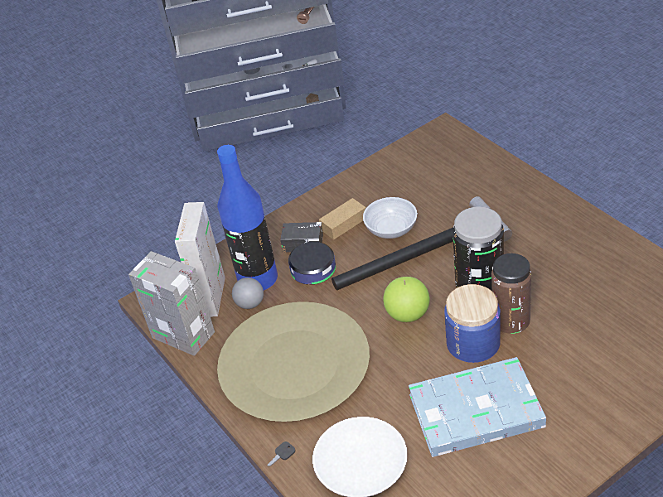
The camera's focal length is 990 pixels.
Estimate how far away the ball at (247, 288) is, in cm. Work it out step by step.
Physical span: about 5.4 cm
Edges: (247, 277), (247, 308)
Span in pixels = 308 - 277 = 31 px
Depth = focal length * physical span / span in pixels = 990 * 5.4 / 31 = 172.5 cm
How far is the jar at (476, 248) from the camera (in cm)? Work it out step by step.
Physical span: about 8.3 cm
Edges: (453, 248), (503, 248)
Span in pixels = 503 - 453 = 50 px
Depth = focal length * physical span / span in pixels = 990 * 8.3 / 50 = 164.3 cm
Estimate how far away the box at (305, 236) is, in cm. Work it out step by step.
Physical span: about 7.8 cm
Edges: (281, 237), (322, 236)
Span in pixels = sqrt((322 - 281)^2 + (237 - 236)^2) = 41 px
Depth = focal length * physical span / span in pixels = 990 * 7.8 / 41 = 188.3 cm
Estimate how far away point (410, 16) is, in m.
3.735
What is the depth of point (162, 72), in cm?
366.5
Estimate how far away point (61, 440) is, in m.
2.490
